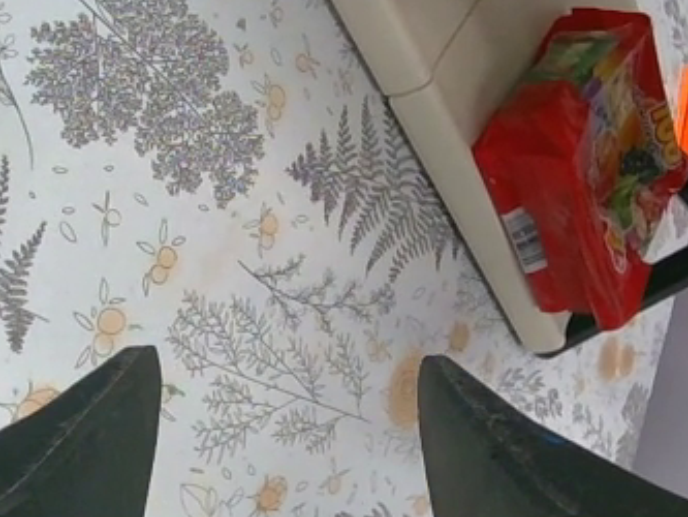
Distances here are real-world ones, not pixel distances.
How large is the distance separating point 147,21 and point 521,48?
25.1 cm

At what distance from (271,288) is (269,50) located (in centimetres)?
11.1

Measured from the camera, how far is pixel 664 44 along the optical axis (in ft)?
2.392

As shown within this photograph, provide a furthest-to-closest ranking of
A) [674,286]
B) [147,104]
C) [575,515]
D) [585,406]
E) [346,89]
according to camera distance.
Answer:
[585,406] → [674,286] → [346,89] → [147,104] → [575,515]

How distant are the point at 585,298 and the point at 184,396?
9.85 inches

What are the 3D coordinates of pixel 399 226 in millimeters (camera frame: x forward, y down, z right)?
(459, -18, 31)

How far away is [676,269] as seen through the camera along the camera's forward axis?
0.553m

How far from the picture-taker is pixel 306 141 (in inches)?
15.62

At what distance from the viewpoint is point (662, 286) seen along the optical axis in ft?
1.806

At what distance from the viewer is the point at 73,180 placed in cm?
30.2

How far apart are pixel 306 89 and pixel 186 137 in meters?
0.077

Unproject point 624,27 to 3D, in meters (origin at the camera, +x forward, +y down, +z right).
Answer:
(0.473, -0.131, 0.160)

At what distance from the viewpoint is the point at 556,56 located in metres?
0.461

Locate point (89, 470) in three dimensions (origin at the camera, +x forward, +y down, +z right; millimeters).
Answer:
(100, 27, -32)

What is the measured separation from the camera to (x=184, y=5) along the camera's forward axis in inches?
13.20

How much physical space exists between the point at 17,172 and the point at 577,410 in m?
0.502

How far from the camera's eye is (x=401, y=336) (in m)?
0.469

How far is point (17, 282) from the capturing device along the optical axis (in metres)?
0.289

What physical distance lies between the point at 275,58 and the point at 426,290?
17.4cm

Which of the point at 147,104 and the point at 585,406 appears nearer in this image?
the point at 147,104

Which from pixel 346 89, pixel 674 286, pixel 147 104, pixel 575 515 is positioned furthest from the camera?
pixel 674 286

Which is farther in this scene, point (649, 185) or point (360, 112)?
point (649, 185)
